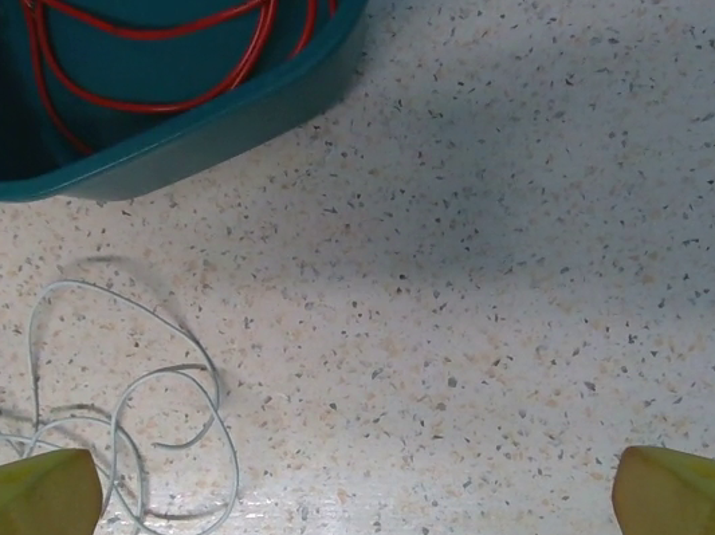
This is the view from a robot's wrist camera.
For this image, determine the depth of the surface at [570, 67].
0.201 metres
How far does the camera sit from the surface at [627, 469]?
0.090 metres
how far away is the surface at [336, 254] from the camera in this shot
0.205 metres
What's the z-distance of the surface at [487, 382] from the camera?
0.197 metres
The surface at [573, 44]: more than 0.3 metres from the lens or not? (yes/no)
no
